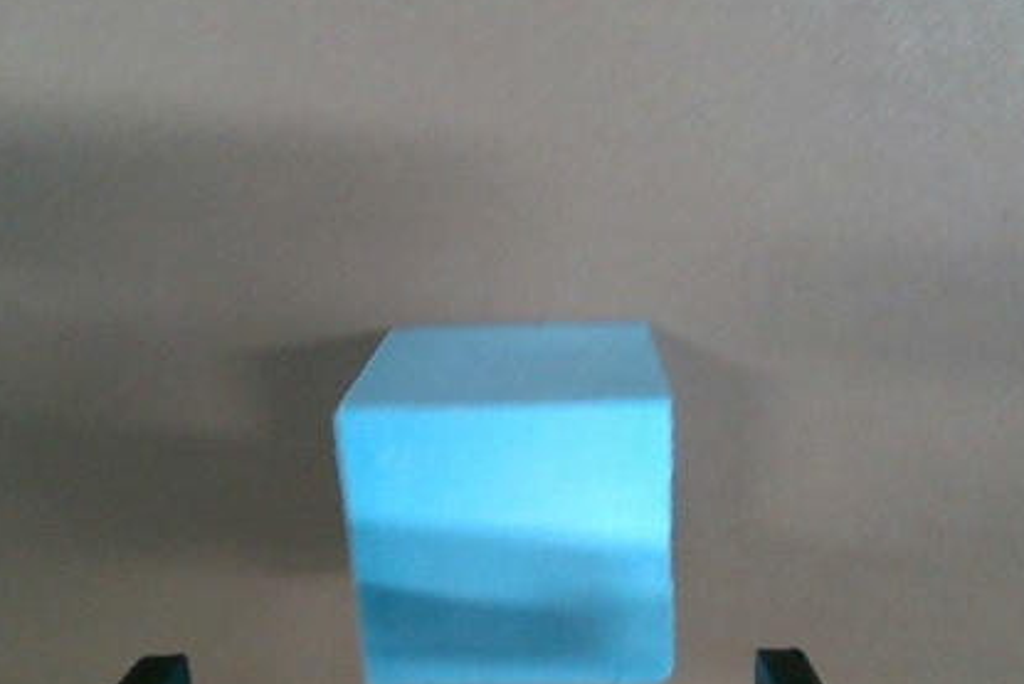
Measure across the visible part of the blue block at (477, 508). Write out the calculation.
Real size ≈ 5.9 cm
Endpoints: (343, 511), (671, 505)
Size in the image = √((671 − 343)² + (511 − 505)²) = 328 px
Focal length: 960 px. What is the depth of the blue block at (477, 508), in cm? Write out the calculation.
Depth = focal length × real size ÷ size in the image = 960 × 5.9 ÷ 328 = 17.3 cm
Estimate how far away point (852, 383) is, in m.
0.229
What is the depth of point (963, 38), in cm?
21.0
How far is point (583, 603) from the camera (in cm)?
17.7
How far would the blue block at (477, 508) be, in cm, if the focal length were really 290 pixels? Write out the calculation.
Depth = focal length × real size ÷ size in the image = 290 × 5.9 ÷ 328 = 5.2 cm
